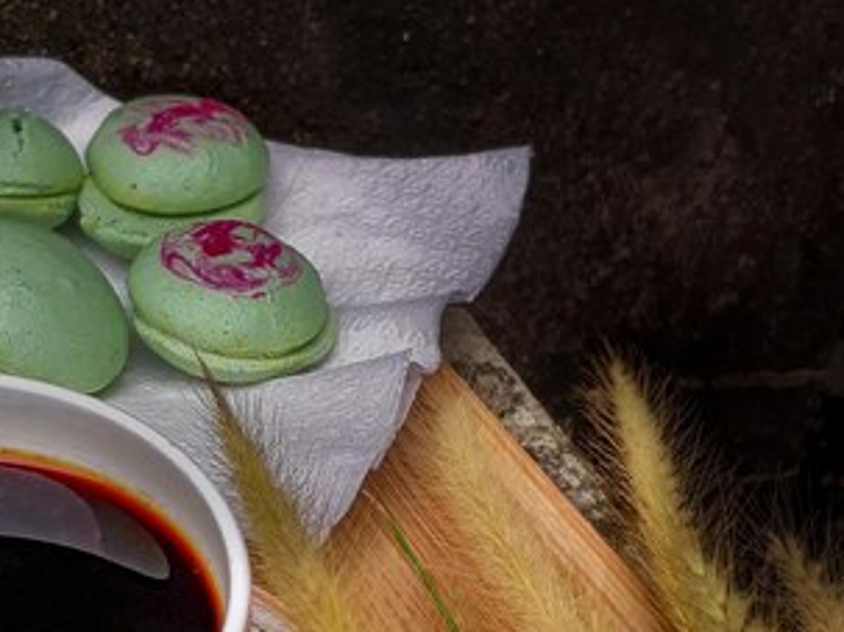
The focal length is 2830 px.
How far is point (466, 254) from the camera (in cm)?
57.9
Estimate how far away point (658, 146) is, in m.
0.69
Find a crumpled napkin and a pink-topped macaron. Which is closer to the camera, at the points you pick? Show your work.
Crumpled napkin: at (316, 210), depth: about 59.6 cm
Pink-topped macaron: at (229, 302), depth: about 54.1 cm
Comparison: 54.1 < 59.6
Closer to the camera: pink-topped macaron
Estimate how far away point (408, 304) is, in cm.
56.8
